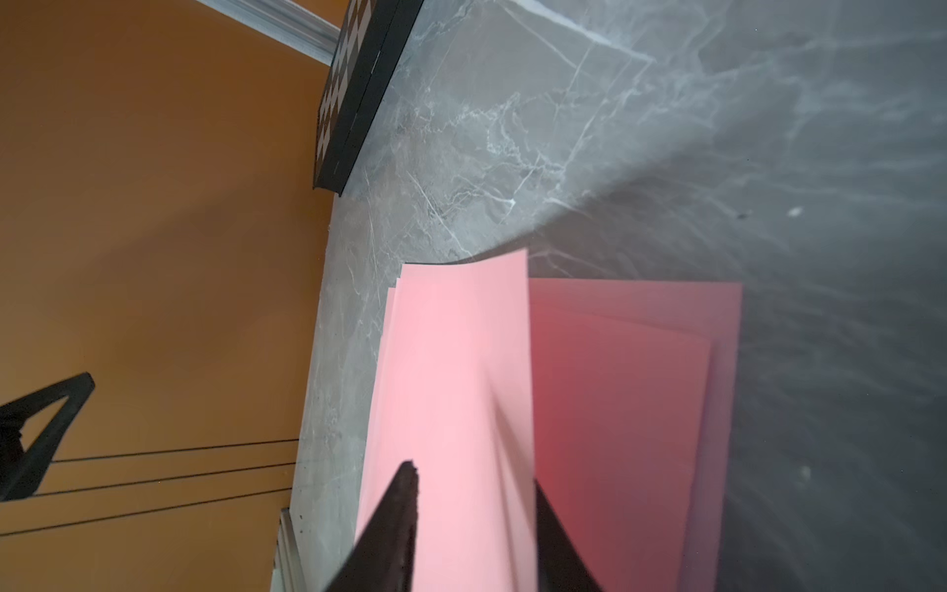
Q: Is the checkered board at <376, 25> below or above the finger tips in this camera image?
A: In the camera image, the checkered board at <376, 25> is above the finger tips.
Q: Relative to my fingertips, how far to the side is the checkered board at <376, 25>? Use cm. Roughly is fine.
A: It's 9 cm left.
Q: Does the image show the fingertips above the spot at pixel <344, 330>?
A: No.
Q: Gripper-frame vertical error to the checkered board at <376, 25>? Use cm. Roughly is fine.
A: Move 16 cm up.
